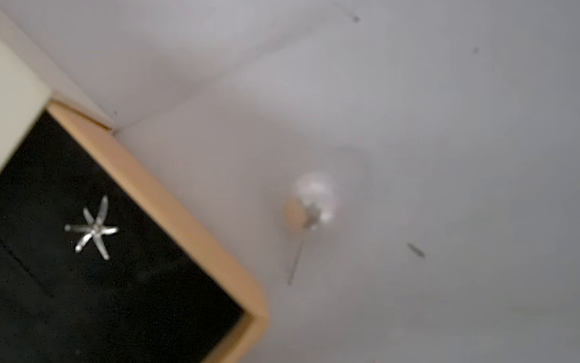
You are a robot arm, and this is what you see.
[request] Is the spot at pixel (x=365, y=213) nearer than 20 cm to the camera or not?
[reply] yes
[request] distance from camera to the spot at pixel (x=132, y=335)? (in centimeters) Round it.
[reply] 8
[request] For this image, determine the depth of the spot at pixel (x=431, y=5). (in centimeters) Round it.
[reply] 11
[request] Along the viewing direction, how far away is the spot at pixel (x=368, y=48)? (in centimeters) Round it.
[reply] 11
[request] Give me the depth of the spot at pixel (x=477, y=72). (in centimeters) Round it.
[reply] 11
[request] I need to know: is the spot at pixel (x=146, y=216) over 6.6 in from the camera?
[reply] no
